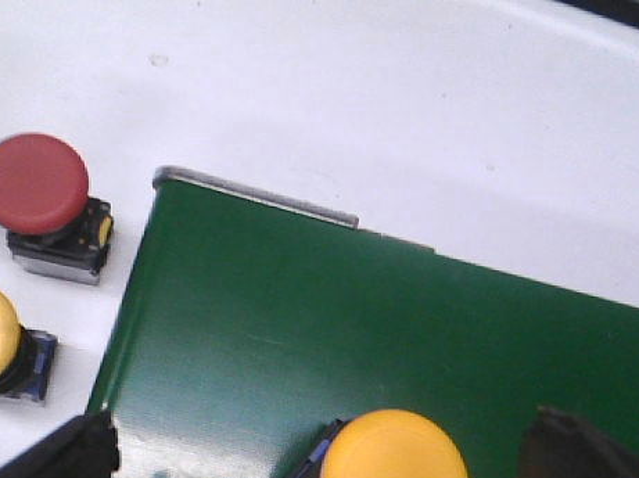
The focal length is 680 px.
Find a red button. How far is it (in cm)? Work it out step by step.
Location: (31, 176)
Opposite edges: (32, 133), (32, 234)
Span in pixels = 234 - 133 = 101 px
Physical span ≈ 3.7 cm
Distance = focal length · physical span / span in pixels = 680 · 3.7 / 101 = 24.9 cm
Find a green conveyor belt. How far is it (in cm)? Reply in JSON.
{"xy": [273, 322], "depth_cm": 25.0}
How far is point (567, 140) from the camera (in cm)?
37.7
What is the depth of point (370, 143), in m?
0.357
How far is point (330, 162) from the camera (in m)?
0.350
